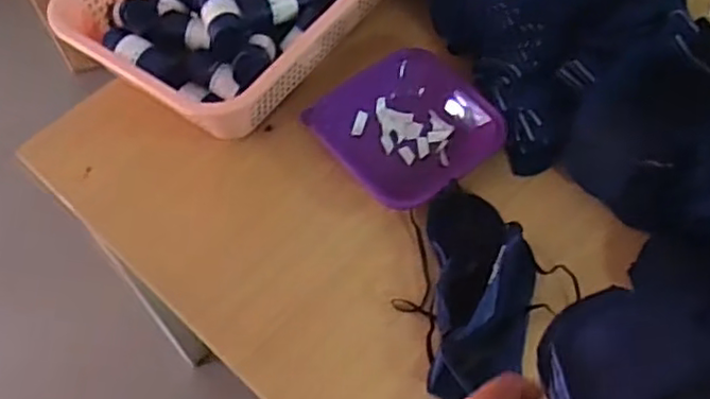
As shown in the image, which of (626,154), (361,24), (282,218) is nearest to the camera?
(626,154)

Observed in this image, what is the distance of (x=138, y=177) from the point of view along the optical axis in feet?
2.69

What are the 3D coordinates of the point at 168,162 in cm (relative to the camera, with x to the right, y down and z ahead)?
(-21.7, -4.3, 82.7)

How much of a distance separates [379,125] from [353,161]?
0.06 m

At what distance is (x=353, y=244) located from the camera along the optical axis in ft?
2.46

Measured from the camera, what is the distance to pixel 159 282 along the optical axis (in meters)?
0.74

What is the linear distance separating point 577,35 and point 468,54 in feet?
0.46

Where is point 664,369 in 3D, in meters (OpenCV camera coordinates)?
(0.132, 0.072, 0.295)

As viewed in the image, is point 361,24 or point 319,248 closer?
point 319,248

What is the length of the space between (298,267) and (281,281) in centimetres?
2.3

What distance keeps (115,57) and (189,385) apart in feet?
2.96

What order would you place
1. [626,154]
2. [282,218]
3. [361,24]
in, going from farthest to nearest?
[361,24] > [282,218] > [626,154]

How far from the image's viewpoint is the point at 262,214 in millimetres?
780

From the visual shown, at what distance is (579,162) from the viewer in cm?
74.8

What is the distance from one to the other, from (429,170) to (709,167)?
289mm

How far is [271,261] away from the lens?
0.75m

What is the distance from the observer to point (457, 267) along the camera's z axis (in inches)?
28.10

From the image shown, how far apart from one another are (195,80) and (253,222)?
18.2 cm

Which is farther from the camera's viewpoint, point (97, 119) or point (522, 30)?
point (97, 119)

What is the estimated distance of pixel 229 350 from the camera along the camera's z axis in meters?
0.69

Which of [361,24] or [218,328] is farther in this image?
[361,24]

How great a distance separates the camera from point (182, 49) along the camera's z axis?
82.9cm

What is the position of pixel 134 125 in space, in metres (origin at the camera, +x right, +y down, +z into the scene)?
(-0.262, -0.088, 0.846)
